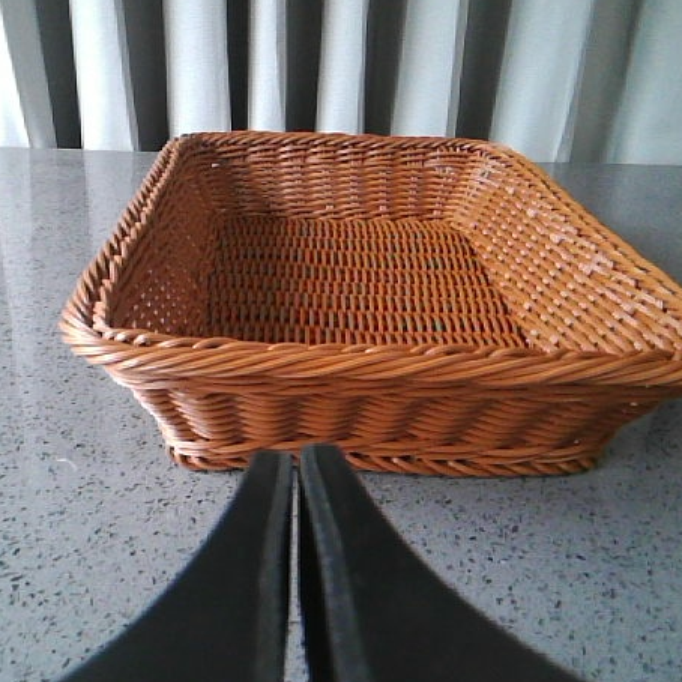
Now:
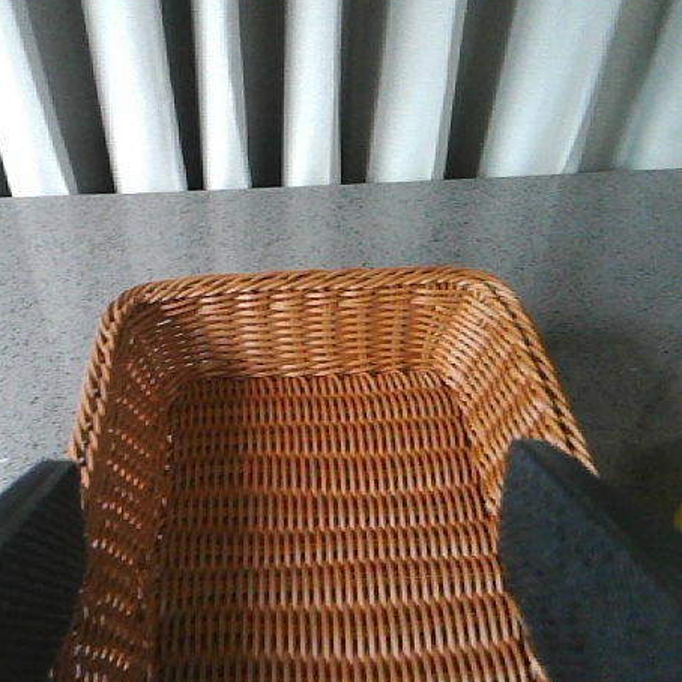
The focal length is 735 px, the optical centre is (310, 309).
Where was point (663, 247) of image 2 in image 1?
[644, 194]
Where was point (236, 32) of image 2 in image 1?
[284, 13]
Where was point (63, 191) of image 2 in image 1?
[128, 147]
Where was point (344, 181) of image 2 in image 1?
hidden
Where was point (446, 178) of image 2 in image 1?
hidden
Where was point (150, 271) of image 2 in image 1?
hidden
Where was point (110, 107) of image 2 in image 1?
[175, 75]
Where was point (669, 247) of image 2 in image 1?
[650, 194]
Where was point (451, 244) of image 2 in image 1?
hidden
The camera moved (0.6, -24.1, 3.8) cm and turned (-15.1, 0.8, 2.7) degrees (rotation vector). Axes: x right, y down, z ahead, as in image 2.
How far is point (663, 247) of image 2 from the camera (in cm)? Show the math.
Match in image 1: (644, 194)
Lens distortion: small
Corrected for the turn = (644, 194) rotated by (15.1, -0.8, -2.7) degrees = (648, -34)
Disparity in y = -34 - 247 = -281 px
Pixels from centre = -34 - 309 = -343 px
Depth = (focal length * move down - pixels from centre * move ahead) / disparity = (735 * (-24.1) - (-343) * 3.8) / (-281) = (-17713.5 - (-1303.4)) / (-281) = -16410.1 / (-281) = 58.4 cm
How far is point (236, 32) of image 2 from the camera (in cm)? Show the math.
Match in image 1: (284, 13)
Lens distortion: small
Corrected for the turn = (284, 13) rotated by (15.1, -0.8, -2.7) degrees = (247, -244)
Disparity in y = -244 - 32 = -276 px
Pixels from centre = -244 - 309 = -553 px
Depth = (focal length * move down - pixels from centre * move ahead) / disparity = (735 * (-24.1) - (-553) * 3.8) / (-276) = (-17713.5 - (-2101.4)) / (-276) = -15612.1 / (-276) = 56.6 cm
